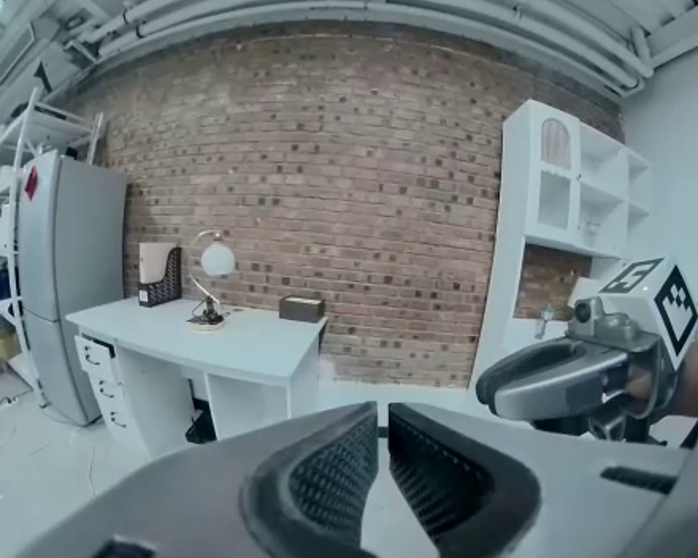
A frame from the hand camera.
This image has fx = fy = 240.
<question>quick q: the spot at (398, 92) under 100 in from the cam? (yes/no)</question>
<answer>yes</answer>
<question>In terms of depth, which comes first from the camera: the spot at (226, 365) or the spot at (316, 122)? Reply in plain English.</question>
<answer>Closer: the spot at (226, 365)</answer>
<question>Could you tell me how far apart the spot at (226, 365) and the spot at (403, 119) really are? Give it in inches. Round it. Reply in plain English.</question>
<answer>Around 53 in, point to point.</answer>
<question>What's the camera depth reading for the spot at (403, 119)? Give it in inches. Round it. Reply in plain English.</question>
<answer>Somewhere near 44 in.</answer>
